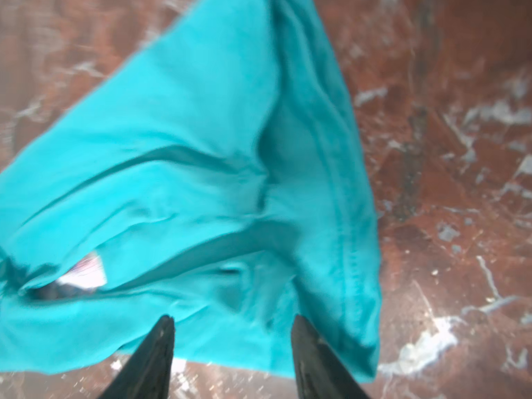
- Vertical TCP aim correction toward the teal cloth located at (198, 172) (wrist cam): up
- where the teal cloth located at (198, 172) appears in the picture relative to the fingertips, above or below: above
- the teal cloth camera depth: 15.0 centimetres
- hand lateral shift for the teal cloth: left 2.0 centimetres
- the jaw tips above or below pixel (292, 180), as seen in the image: below
